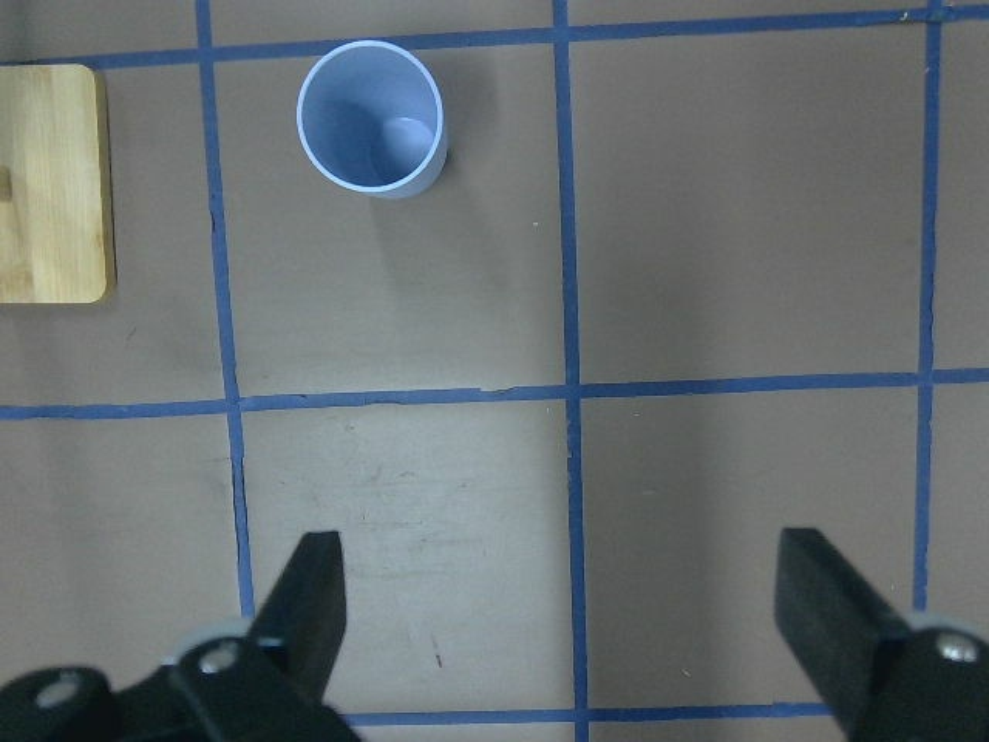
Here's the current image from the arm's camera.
In the photo, the cup near (373, 119) is found to the left of the gripper.
The fingertips would come level with the cup near (373, 119) after a forward move of 13 inches.
The vertical component of the cup near (373, 119)'s offset from the gripper axis, in the wrist image, is 5 inches up.
